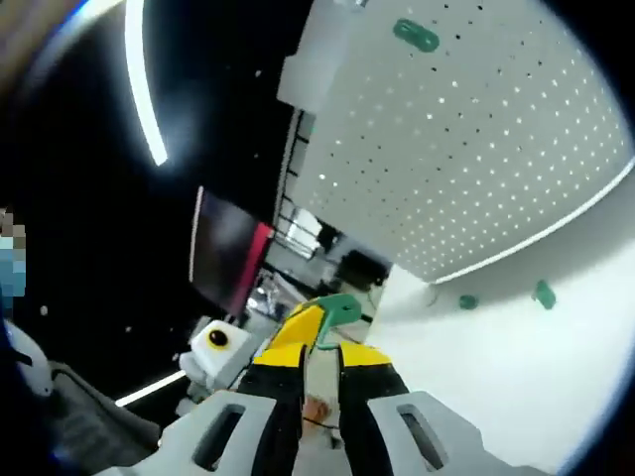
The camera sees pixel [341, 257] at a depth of 292 cm.
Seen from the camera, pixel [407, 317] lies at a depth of 47 cm.
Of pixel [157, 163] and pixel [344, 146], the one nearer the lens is pixel [344, 146].
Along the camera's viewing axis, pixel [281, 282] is 87 cm out.
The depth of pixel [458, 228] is 28 cm.
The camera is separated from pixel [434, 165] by 22 cm.
